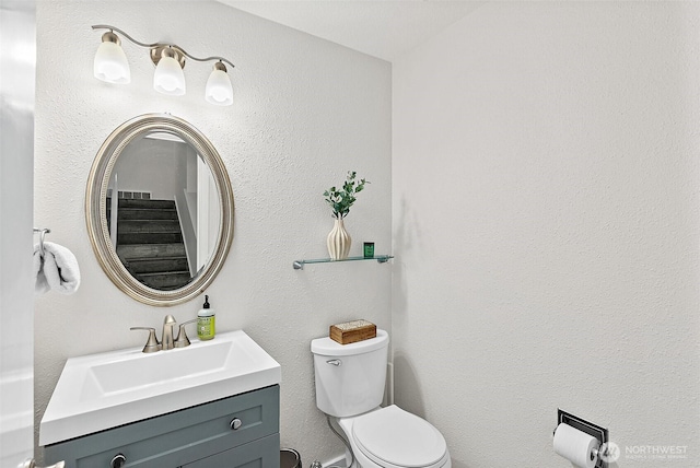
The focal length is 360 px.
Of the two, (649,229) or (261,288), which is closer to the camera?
(649,229)

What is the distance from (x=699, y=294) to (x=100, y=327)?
209 centimetres

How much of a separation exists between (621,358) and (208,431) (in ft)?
4.76

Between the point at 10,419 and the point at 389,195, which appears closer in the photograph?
the point at 10,419

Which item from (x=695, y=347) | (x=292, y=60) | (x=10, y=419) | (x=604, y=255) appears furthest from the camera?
(x=292, y=60)

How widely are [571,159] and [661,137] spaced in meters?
0.28

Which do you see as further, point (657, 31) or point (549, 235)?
point (549, 235)

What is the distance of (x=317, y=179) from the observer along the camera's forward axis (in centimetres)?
198

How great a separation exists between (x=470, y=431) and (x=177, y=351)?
1.43m

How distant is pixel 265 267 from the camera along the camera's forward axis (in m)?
1.82

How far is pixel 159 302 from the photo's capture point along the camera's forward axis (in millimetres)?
1541

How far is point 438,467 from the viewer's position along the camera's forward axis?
143 centimetres

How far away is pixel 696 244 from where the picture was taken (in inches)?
43.9

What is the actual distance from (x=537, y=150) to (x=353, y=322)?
1.27 m

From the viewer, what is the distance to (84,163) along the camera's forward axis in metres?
1.42

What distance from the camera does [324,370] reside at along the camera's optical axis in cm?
186

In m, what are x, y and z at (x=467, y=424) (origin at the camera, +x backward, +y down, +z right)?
(-1.82, 0.96, 0.59)

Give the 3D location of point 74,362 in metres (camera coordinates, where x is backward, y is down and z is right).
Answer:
(-1.35, 0.48, -1.02)

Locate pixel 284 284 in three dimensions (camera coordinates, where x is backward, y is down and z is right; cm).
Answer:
(-188, 26, -34)

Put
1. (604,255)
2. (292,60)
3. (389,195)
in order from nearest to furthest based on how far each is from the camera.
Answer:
(604,255) → (292,60) → (389,195)

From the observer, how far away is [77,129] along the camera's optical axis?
1397mm

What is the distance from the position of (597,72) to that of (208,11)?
1649 mm

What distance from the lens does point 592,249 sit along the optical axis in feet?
4.45
